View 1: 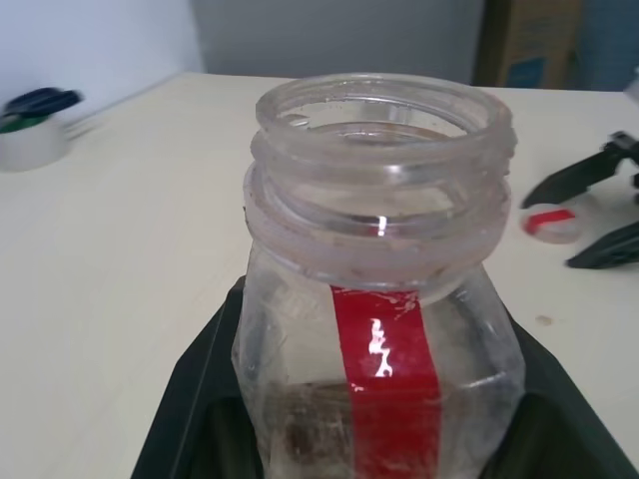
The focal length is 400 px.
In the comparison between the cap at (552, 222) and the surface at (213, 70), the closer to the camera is the cap at (552, 222).
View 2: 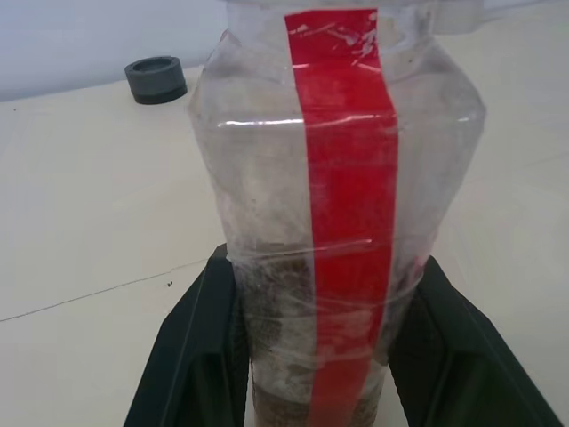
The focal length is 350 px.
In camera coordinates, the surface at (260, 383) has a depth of 7.7cm.
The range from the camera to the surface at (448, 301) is 6.4cm.
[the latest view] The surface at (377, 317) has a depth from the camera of 6.4cm.
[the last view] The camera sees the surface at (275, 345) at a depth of 6.8cm.
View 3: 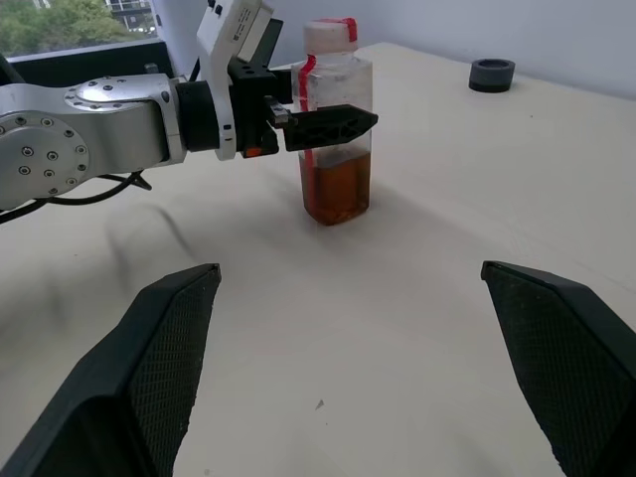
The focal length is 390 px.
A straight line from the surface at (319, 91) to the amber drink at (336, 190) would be 8.4cm long.
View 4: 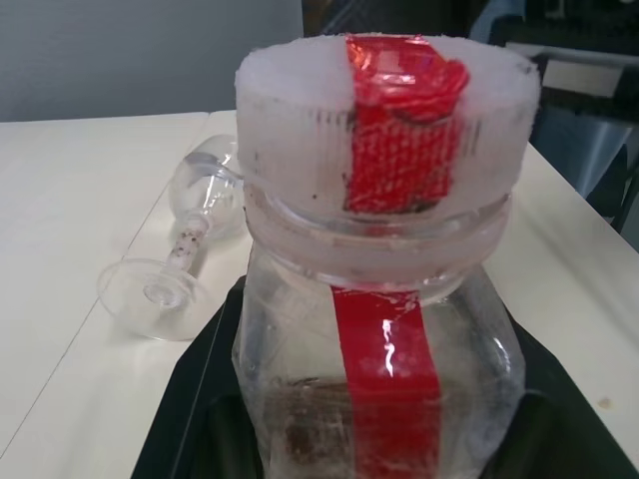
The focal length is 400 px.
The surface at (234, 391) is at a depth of 6.0cm.
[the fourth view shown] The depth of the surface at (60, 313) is 27.9cm.
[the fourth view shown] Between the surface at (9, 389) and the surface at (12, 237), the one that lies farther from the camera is the surface at (12, 237).
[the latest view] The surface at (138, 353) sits 24.9cm from the camera.
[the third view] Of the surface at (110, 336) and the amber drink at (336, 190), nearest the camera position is the surface at (110, 336).
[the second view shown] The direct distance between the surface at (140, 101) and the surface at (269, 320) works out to 41.9cm.
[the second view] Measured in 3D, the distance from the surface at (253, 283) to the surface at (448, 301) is 3.6cm.
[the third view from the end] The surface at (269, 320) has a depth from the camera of 6.5cm.
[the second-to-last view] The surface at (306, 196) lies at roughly 35.4cm from the camera.
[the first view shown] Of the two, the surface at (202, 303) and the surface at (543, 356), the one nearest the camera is the surface at (543, 356).
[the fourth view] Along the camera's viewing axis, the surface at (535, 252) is 29.8cm out.
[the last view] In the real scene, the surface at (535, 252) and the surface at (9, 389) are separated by 36.6cm, point to point.
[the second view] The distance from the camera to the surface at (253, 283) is 6.4cm.
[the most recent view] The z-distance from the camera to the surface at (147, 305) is 27.7cm.
